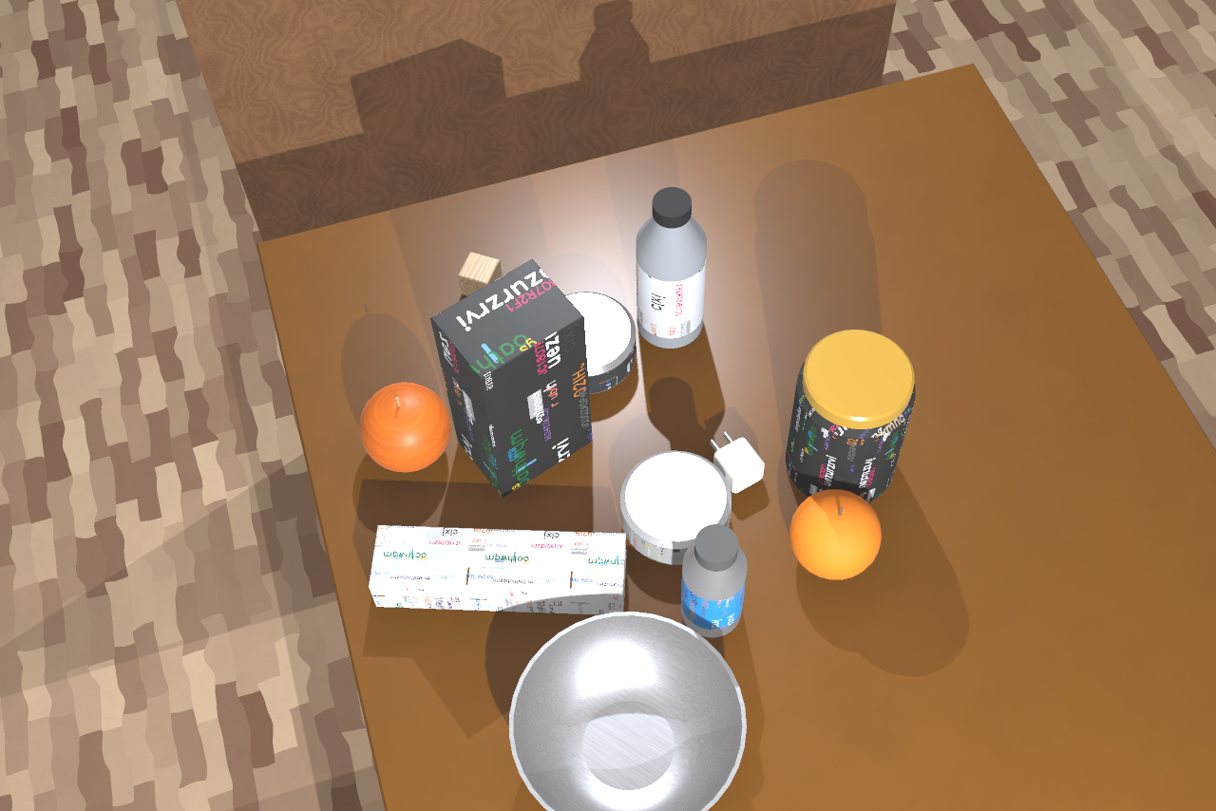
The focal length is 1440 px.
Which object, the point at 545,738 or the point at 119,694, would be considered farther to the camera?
the point at 119,694

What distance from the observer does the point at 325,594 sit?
179.5cm

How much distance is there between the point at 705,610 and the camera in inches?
40.44

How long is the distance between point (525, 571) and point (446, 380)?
15.4 cm

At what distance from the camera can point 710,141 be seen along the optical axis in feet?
4.357

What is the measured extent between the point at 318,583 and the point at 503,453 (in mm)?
797

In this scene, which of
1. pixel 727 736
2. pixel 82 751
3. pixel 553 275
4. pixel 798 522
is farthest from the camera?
pixel 82 751

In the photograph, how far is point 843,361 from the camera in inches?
40.84

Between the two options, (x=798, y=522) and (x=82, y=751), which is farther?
(x=82, y=751)

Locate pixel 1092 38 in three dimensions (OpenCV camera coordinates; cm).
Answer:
(76.6, -58.1, 227.3)

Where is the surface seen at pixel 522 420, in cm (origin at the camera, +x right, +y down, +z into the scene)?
(-6.3, 1.1, 106.5)

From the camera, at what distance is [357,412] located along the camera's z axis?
1.181 meters

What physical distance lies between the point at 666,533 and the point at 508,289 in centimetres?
21.8

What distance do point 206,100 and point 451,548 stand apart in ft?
4.647

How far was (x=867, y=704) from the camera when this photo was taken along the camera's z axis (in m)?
1.037

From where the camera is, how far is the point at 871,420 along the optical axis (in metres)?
1.012

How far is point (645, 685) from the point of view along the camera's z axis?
104.2cm

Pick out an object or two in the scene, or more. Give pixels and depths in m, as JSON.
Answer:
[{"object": "plug", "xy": [738, 463], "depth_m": 1.114}, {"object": "bottle", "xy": [713, 582], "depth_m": 0.997}]
